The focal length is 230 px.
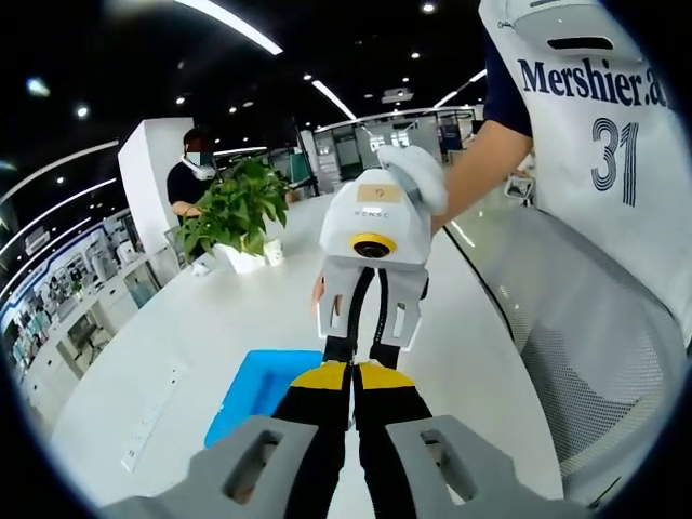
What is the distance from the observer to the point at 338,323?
6.81 inches

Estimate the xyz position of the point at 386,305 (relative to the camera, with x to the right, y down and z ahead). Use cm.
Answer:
(2.8, 3.4, 17.4)

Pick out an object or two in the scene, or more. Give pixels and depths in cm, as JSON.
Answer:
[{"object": "potted plant", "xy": [233, 216], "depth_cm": 56.8}]

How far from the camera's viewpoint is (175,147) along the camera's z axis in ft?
7.29

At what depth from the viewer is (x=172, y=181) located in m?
1.06

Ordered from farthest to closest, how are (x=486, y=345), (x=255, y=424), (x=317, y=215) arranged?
1. (x=317, y=215)
2. (x=486, y=345)
3. (x=255, y=424)

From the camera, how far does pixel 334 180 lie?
5183 mm

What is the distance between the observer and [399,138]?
184.98 inches

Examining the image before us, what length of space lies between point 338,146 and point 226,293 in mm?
5052

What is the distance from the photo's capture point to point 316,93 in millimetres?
3495

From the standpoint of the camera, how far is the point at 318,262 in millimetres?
646

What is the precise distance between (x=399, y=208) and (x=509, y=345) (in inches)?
10.89

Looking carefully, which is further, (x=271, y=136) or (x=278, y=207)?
(x=271, y=136)

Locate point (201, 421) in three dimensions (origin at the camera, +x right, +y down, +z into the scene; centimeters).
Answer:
(-22.7, 24.6, 22.8)

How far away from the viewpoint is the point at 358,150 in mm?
4851

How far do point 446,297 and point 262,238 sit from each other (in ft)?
1.64

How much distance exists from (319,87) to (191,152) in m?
3.36

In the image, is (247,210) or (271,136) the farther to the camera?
(271,136)
